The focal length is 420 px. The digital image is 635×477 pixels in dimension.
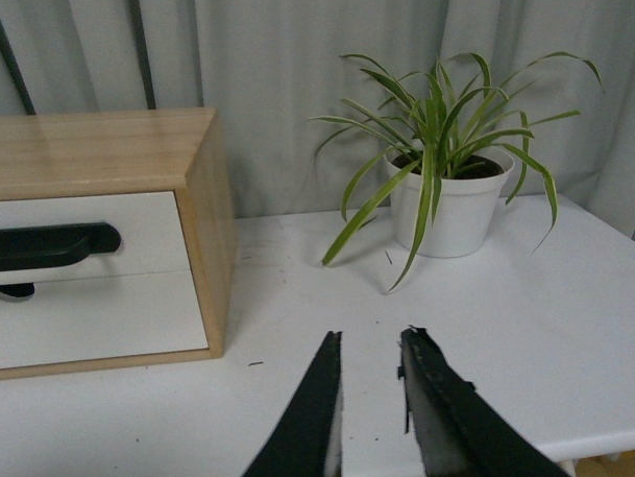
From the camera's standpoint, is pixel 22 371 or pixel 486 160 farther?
pixel 486 160

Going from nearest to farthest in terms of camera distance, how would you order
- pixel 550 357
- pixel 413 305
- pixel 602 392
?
pixel 602 392
pixel 550 357
pixel 413 305

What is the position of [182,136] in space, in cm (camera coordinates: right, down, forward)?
(-14.2, -10.8, 43.9)

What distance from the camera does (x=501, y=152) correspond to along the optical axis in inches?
23.65

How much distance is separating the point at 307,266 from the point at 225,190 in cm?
15.6

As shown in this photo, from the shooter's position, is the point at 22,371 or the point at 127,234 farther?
the point at 22,371

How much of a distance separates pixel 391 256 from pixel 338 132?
209 millimetres

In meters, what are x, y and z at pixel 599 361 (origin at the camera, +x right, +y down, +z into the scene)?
(0.297, 0.130, 0.431)

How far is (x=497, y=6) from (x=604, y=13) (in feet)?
0.554

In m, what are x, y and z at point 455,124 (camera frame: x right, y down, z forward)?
(0.195, -0.161, 0.588)

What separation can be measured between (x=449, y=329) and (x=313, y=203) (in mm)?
336

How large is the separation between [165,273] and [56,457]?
0.179 m

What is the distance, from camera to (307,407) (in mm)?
72

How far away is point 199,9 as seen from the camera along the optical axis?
0.533 m

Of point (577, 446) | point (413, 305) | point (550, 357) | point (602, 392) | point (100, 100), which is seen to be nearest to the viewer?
point (577, 446)

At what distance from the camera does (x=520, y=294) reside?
53.1 cm

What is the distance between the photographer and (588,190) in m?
0.763

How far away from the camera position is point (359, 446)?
0.355 metres

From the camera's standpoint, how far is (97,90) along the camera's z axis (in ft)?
1.857

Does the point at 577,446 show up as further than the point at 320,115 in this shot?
No

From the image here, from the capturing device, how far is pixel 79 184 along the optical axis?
0.330 meters

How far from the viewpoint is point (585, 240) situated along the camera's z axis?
2.097 ft

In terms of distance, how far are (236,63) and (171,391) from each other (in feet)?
1.426
